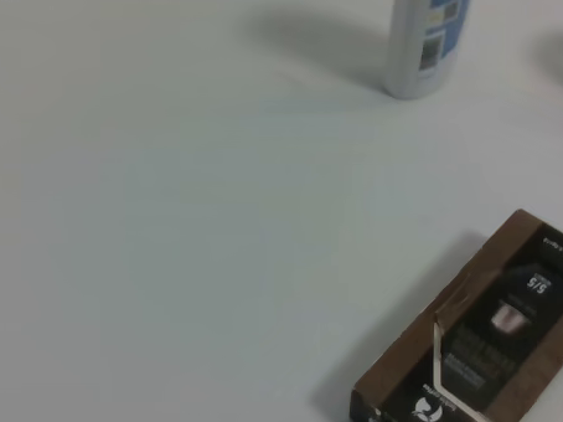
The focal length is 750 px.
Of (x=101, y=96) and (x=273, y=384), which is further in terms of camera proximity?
(x=101, y=96)

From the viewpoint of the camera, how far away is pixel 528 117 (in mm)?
551

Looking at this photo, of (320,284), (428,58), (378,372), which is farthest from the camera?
(428,58)

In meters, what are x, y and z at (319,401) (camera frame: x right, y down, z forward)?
(0.020, 0.101, 0.402)

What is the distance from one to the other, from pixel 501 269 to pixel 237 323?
15.1 cm

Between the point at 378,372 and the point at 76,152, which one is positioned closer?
the point at 378,372

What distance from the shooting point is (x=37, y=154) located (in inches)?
20.28

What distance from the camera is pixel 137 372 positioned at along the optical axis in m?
0.409

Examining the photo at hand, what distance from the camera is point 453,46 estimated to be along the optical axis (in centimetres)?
53.8

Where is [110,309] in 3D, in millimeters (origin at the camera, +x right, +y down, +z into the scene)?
(-99, 57, 435)

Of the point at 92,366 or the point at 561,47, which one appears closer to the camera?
the point at 92,366

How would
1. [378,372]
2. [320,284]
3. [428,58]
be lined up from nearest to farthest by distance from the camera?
[378,372], [320,284], [428,58]

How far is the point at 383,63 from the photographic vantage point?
0.587 m

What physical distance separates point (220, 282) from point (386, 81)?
21.5 centimetres

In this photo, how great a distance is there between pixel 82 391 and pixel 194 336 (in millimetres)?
67

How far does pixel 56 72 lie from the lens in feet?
1.876

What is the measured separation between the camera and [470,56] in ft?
1.948

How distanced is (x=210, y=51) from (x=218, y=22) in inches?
1.45

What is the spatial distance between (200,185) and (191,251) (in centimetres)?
5.5

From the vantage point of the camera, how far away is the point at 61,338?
1.384 feet

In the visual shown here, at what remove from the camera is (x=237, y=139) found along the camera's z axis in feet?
1.739

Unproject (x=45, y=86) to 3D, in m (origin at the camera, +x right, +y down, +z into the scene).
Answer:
(-0.176, -0.093, 0.561)

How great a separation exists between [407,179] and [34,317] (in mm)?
253
